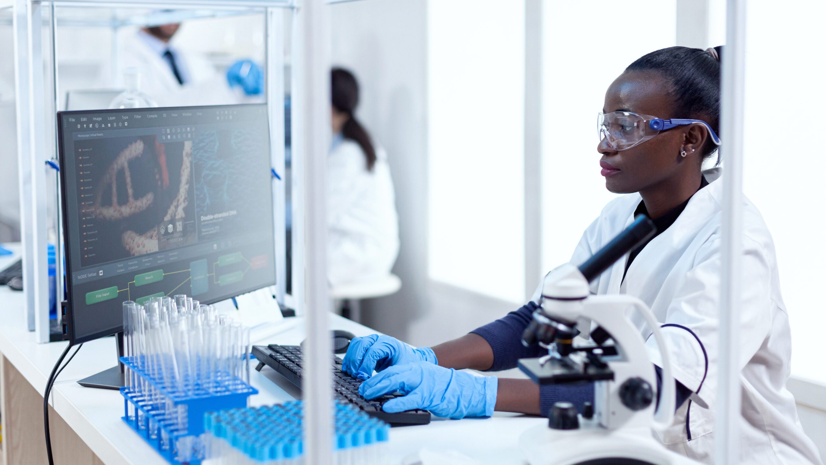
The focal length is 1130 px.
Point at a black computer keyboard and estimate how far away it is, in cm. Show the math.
Location: (340, 384)
Endpoints: (253, 346), (426, 424)
Size in pixels = sqrt((426 - 253)**2 + (424 - 346)**2) = 190 px
Real size ~ 32.7 cm
Depth = focal length * real size / size in pixels = 1130 * 32.7 / 190 = 194.5 cm
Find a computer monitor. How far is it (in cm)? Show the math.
Location: (164, 208)
Endpoints: (68, 281), (267, 129)
Size in pixels = sqrt((267 - 68)**2 + (281 - 129)**2) = 250 px
Real size ~ 45.1 cm
Depth = focal length * real size / size in pixels = 1130 * 45.1 / 250 = 203.9 cm
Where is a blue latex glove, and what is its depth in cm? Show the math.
Location: (433, 390)
Endpoints: (362, 383), (496, 396)
Size in pixels = sqrt((496 - 362)**2 + (396 - 383)**2) = 135 px
Real size ~ 21.8 cm
Depth = focal length * real size / size in pixels = 1130 * 21.8 / 135 = 182.5 cm
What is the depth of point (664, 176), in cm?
212.2
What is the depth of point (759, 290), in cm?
193.1
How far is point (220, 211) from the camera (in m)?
2.155
